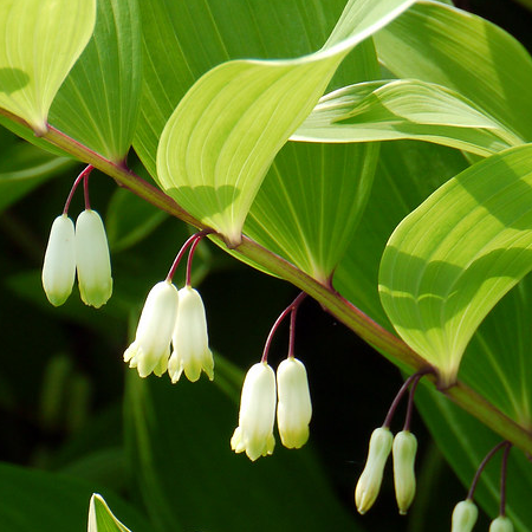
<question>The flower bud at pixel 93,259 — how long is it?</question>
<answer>0.020 m</answer>
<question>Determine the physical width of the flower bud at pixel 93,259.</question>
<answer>0.007 m</answer>
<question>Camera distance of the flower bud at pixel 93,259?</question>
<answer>0.307 m</answer>
